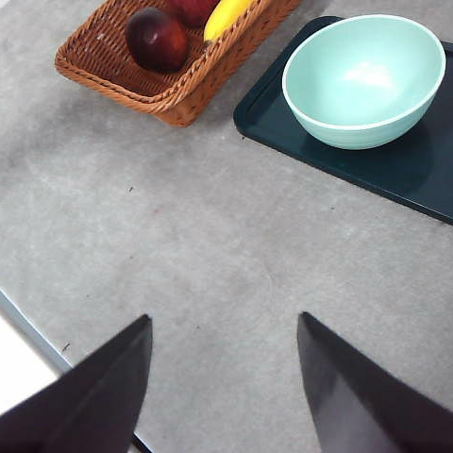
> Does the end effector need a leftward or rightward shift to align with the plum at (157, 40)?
Should be left.
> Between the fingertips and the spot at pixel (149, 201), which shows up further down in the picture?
The fingertips are further down in the picture.
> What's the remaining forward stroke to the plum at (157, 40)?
About 37.0 cm, forward only.
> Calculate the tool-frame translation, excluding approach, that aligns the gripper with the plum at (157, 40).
You'd move 6.7 cm left and 9.1 cm up.
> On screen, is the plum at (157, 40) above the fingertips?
Yes.
